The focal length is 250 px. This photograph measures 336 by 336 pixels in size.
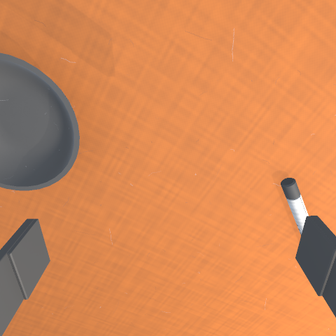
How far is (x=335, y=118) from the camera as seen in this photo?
16.7 centimetres

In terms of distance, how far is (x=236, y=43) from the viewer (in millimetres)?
147

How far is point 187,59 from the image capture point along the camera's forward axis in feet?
0.495

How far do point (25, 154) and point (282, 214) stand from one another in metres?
0.197

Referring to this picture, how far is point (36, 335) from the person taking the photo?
0.854ft

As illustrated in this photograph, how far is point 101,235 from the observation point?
20.6 cm

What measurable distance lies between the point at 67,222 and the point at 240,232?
0.141 meters

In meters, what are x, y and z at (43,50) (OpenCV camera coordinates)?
(-0.073, -0.069, 0.148)

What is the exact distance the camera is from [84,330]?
258mm

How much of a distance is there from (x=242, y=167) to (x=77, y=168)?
0.120 metres

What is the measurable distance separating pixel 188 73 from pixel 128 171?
3.08 inches

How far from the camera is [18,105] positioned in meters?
0.158

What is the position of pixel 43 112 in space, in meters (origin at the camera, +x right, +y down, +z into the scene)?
(-0.079, -0.035, 0.160)

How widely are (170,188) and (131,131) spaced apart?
0.169 ft

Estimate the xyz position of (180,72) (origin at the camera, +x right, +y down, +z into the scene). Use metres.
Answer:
(0.008, -0.059, 0.154)

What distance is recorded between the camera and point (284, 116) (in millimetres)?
166

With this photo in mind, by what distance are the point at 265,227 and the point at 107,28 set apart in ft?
0.604

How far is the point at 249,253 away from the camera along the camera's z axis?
8.53 inches
